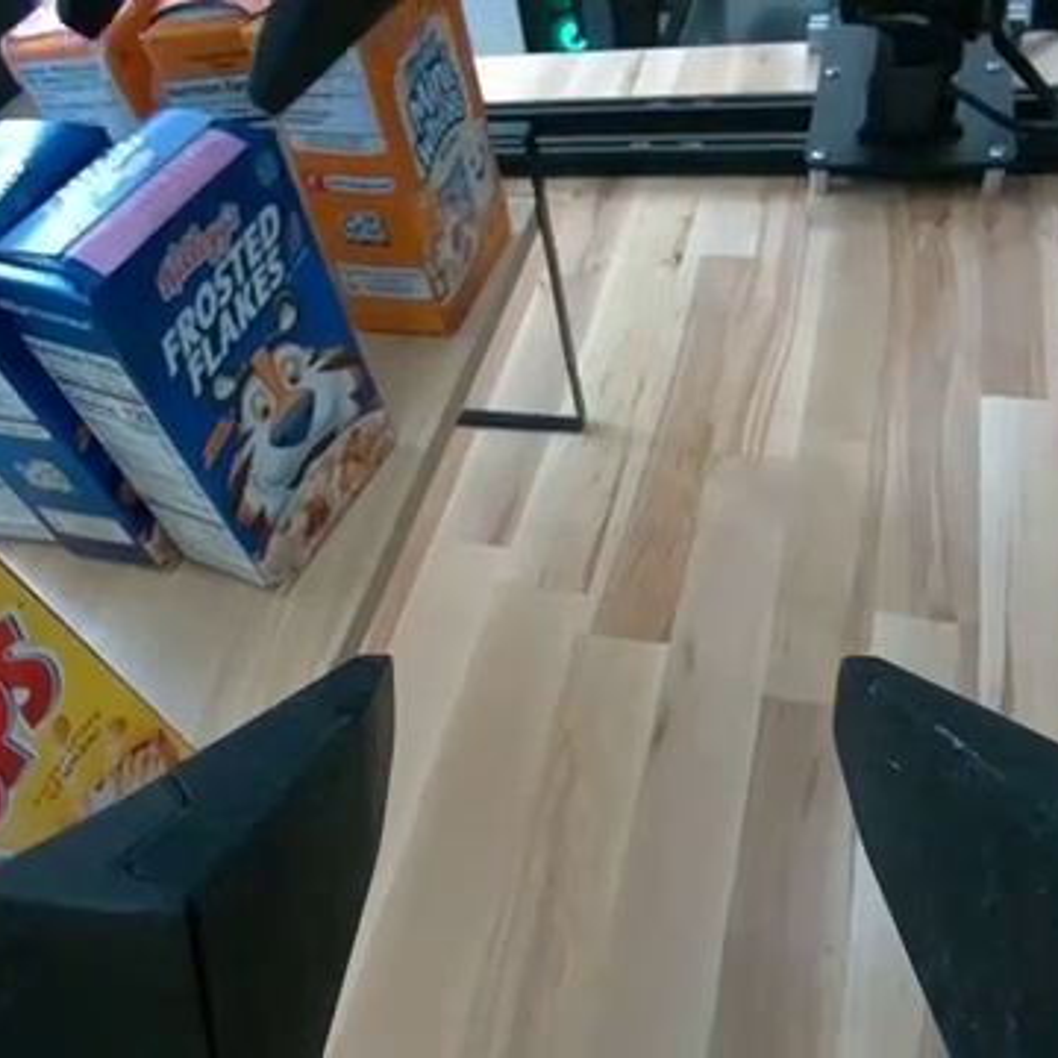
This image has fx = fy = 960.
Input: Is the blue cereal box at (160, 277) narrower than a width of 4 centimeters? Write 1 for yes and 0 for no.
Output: 0
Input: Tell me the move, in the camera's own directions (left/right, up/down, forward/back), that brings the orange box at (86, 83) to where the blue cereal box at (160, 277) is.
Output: right 6.0 centimeters, down 8.9 centimeters, back 8.7 centimeters
